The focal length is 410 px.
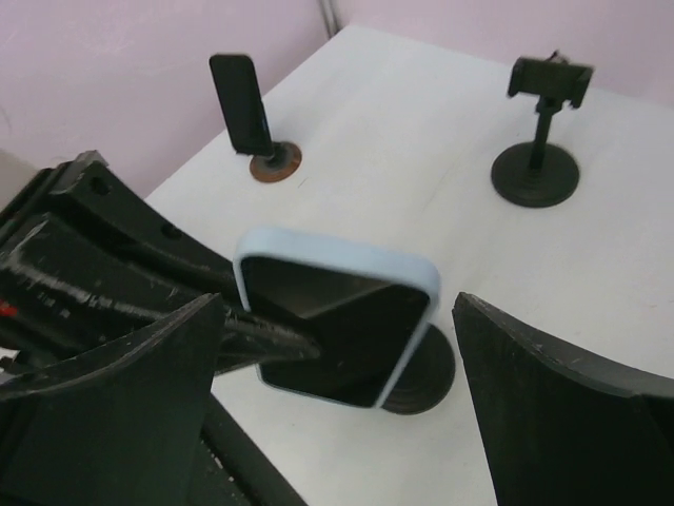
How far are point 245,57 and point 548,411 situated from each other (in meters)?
0.58

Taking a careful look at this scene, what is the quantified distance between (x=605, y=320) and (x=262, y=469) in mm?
411

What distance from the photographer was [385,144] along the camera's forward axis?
668 millimetres

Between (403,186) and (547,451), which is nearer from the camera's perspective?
(547,451)

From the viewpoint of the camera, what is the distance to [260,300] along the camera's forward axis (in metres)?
0.16

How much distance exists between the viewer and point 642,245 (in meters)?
0.48

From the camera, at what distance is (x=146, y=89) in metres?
0.70

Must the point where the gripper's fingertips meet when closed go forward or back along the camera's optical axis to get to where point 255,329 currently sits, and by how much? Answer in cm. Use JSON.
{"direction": "forward", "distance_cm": 2.7}

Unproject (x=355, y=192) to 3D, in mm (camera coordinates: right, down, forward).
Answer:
(21, -97, 631)

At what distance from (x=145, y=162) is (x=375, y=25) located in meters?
0.54

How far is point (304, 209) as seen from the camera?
637 millimetres

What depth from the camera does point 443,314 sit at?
497mm

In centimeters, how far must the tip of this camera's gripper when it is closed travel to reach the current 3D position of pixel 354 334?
2.8

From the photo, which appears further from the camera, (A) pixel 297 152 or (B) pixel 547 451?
(A) pixel 297 152

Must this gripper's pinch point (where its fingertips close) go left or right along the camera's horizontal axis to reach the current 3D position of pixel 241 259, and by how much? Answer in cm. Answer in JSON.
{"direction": "left", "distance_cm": 3.3}

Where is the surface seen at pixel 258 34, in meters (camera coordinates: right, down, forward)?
(-0.163, -0.434, 0.801)

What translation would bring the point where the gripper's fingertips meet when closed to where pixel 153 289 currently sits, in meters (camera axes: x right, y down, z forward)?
(-0.075, -0.003, 0.016)

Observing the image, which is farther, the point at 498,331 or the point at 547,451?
the point at 498,331

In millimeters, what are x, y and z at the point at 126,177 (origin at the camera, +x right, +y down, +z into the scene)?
(-395, -144, 752)

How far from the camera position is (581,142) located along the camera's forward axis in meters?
0.58

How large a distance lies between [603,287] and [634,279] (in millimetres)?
34

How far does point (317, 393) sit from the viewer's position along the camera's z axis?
0.24 metres

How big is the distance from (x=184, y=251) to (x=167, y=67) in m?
0.66

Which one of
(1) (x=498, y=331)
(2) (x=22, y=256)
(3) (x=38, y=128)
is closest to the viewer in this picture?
(1) (x=498, y=331)

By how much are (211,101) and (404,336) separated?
2.521 ft

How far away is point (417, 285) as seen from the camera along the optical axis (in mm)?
136

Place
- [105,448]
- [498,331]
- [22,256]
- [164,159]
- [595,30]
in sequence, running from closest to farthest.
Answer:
[105,448], [498,331], [22,256], [595,30], [164,159]
